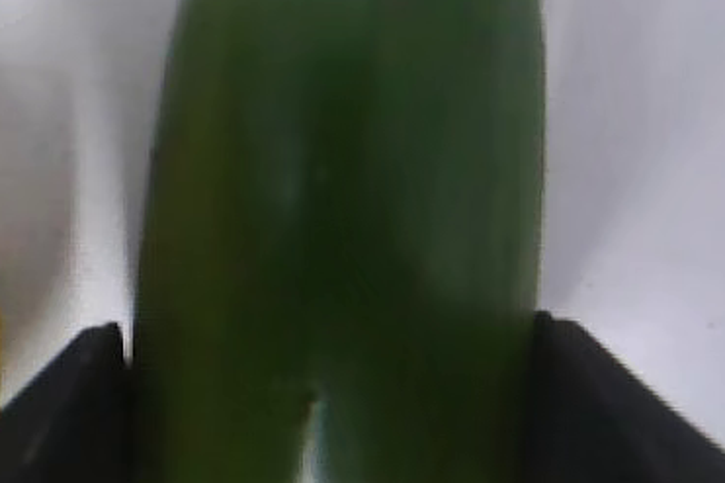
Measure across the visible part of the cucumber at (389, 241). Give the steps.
Real size: about 4.4 cm
Edge pixels: (145, 230), (536, 248)
Size in pixels = sqrt((536 - 145)^2 + (248 - 230)^2) = 391 px
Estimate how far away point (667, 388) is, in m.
0.135
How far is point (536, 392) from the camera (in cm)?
10.7
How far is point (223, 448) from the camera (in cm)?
9.8
